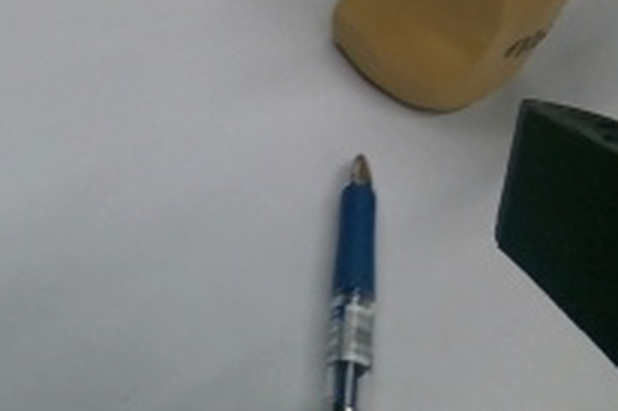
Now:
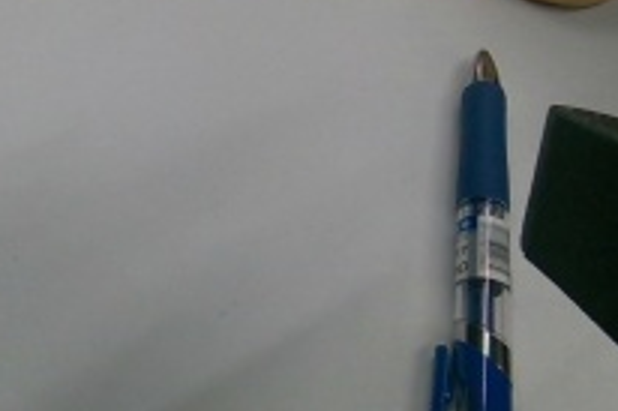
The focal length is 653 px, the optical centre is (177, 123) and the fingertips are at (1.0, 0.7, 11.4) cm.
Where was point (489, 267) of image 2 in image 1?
[353, 351]
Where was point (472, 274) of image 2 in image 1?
[339, 358]
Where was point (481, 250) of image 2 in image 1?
[347, 336]
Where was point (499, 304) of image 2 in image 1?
[361, 383]
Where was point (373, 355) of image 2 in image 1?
out of view
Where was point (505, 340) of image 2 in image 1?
out of view
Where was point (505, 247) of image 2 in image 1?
[368, 332]
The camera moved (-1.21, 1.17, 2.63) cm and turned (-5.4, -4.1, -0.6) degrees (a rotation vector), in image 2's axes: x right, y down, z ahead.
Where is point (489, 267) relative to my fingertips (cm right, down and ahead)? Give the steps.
In image 1: (353, 351)
Lens distortion: small
Corrected for the turn = (353, 351) rotated by (5.4, 4.1, 0.6) degrees = (396, 290)
Disparity in x = 396 - 489 = -93 px
Pixels from centre = 396 - 177 = 219 px
Depth = (focal length * move right - pixels from centre * move ahead) / disparity = (653 * (-1.21) - 219 * 2.63) / (-93) = (-790.13 - 575.97) / (-93) = -1366.1 / (-93) = 14.7 cm
Right of the camera = (x - centre x) * depth / focal length = (489 - 177) * 14.7 / 653 = 7.0 cm
Down from the camera = (y - centre y) * depth / focal length = (267 - 123) * 14.7 / 653 = 3.2 cm
From the fingertips = (right, down, depth) - fingertips = (7.0, 3.2, 14.7) - (1.0, 0.7, 11.4) = (6.0, 2.5, 3.3) cm
Between the fingers? no
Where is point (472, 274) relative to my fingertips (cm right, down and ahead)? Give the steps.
In image 1: (339, 358)
Lens distortion: small
Corrected for the turn = (339, 358) rotated by (5.4, 4.1, 0.6) degrees = (382, 296)
Disparity in x = 382 - 472 = -90 px
Pixels from centre = 382 - 177 = 205 px
Depth = (focal length * move right - pixels from centre * move ahead) / disparity = (653 * (-1.21) - 205 * 2.63) / (-90) = (-790.13 - 539.15) / (-90) = -1329.28 / (-90) = 14.8 cm
Right of the camera = (x - centre x) * depth / focal length = (472 - 177) * 14.8 / 653 = 6.7 cm
Down from the camera = (y - centre y) * depth / focal length = (274 - 123) * 14.8 / 653 = 3.4 cm
From the fingertips = (right, down, depth) - fingertips = (6.7, 3.4, 14.8) - (1.0, 0.7, 11.4) = (5.7, 2.7, 3.4) cm
Between the fingers? no
